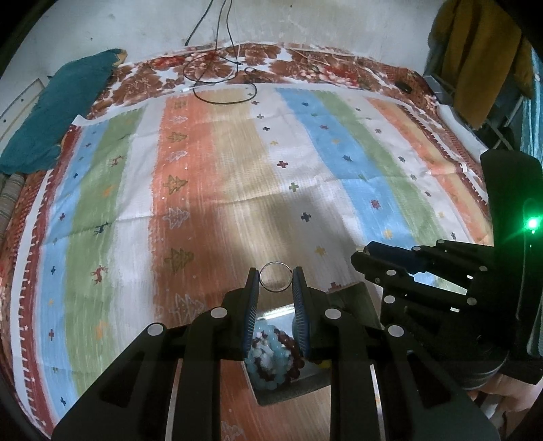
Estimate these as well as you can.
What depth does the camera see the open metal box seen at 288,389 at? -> 16.2 centimeters
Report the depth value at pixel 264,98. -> 48.3 centimeters
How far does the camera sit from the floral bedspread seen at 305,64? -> 63.6 centimeters
